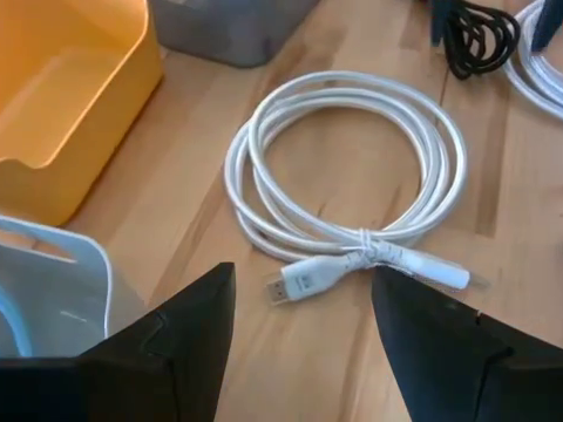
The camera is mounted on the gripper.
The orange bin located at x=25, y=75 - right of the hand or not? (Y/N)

N

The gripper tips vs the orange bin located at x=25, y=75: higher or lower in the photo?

lower

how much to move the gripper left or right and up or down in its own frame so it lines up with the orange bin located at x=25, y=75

22.4 cm left, 5.7 cm up

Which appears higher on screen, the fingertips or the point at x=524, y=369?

the fingertips

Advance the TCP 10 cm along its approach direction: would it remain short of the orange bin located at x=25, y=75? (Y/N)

Y

